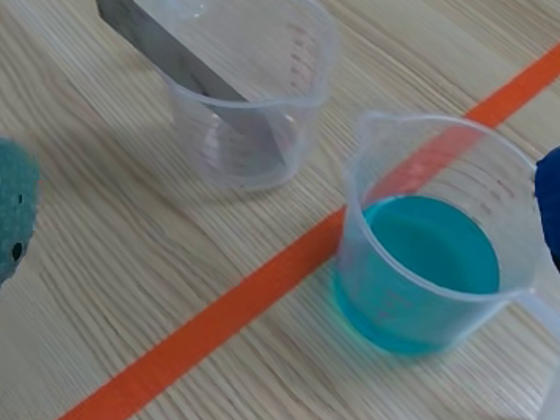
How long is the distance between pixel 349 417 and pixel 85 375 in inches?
4.90

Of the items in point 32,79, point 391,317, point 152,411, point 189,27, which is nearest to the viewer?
point 391,317

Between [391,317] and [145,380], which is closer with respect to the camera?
[391,317]

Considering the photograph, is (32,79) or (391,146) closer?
(391,146)

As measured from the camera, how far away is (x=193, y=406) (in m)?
0.296

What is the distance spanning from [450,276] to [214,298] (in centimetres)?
12.0

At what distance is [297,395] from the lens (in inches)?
11.77

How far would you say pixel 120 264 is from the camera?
0.334 m

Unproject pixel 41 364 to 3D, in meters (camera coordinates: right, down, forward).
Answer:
(-0.111, 0.071, 0.306)

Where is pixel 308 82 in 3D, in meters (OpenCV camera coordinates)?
(0.016, -0.074, 0.350)

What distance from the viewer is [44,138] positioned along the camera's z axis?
1.235 feet

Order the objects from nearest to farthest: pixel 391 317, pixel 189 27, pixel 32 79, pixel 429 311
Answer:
pixel 429 311 < pixel 391 317 < pixel 189 27 < pixel 32 79

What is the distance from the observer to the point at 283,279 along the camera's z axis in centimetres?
33.1

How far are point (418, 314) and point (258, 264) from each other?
10.8 centimetres

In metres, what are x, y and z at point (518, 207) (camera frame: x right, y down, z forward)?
(0.112, -0.001, 0.279)

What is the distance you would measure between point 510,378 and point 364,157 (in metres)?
0.138

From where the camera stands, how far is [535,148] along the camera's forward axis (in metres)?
0.382

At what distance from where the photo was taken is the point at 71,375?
0.303m

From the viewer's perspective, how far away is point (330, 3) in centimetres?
45.2

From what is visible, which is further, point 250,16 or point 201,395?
point 250,16

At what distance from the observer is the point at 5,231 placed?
0.106 meters

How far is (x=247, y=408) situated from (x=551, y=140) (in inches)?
9.97

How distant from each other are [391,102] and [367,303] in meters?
0.174
